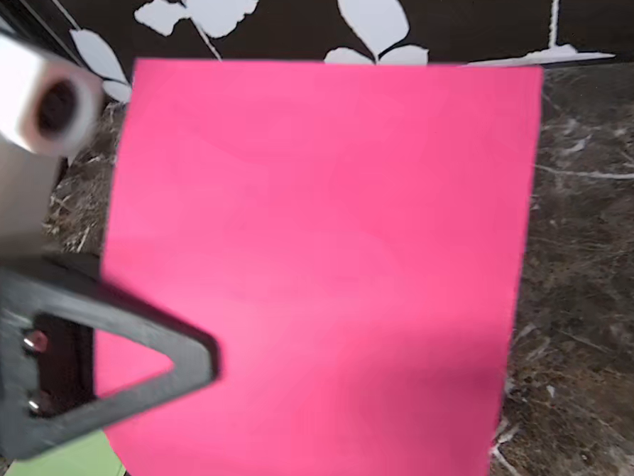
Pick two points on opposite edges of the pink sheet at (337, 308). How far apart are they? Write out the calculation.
Physical size ≈ 13.9 cm
Endpoints: (104, 277), (510, 331)
Size in the image = √((510 - 104)² + (331 - 277)²) = 410 px
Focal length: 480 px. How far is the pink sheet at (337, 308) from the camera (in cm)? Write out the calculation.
Depth = focal length × physical size / size in the image = 480 × 13.9 / 410 = 16.3 cm
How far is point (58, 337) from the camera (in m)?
0.16
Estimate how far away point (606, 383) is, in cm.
34.7
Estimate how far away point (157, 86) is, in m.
0.17
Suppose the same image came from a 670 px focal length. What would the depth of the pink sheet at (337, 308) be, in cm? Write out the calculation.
Depth = focal length × physical size / size in the image = 670 × 13.9 / 410 = 22.7 cm
